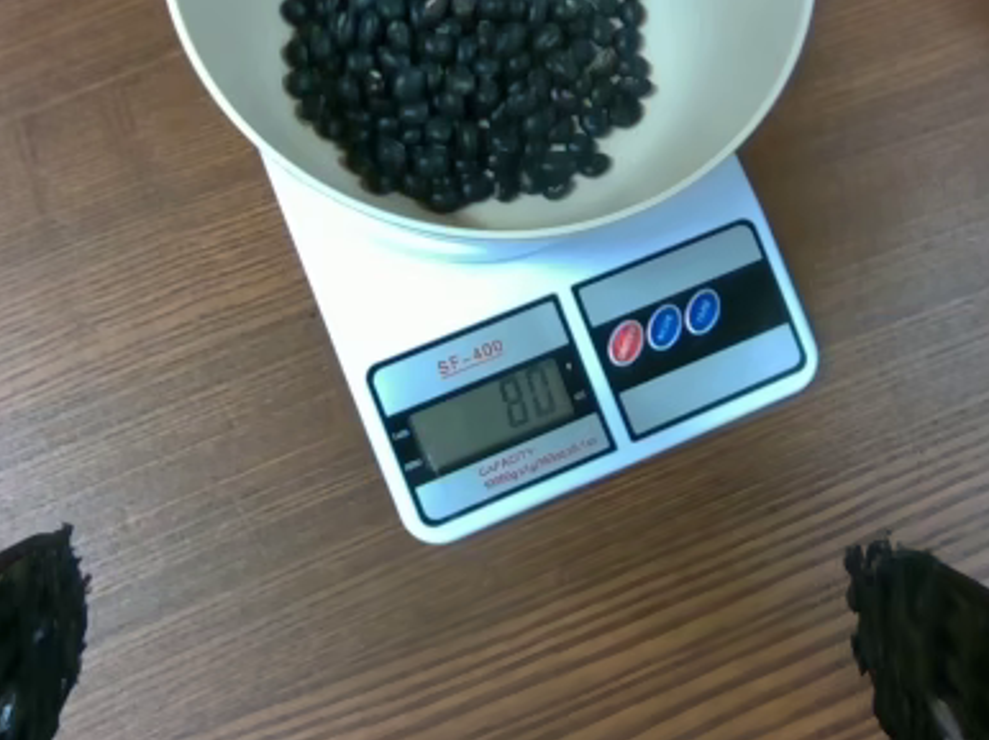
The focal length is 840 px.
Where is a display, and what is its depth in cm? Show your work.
Pixel: (518, 403)
Opposite edges: (418, 446), (564, 384)
Span in the image = √((564 - 418)² + (446 - 384)²) = 159 px
True span ≈ 5.2 cm
Distance = focal length × true span / span in the image = 840 × 5.2 / 159 = 27.5 cm
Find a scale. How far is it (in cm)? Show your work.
Pixel: (552, 362)
Opposite edges: (338, 360), (754, 200)
Span in the image = √((754 - 338)² + (360 - 200)²) = 446 px
True span ≈ 15.0 cm
Distance = focal length × true span / span in the image = 840 × 15.0 / 446 = 28.3 cm
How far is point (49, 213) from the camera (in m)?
0.291
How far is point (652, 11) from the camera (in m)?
0.275
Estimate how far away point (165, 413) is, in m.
0.282
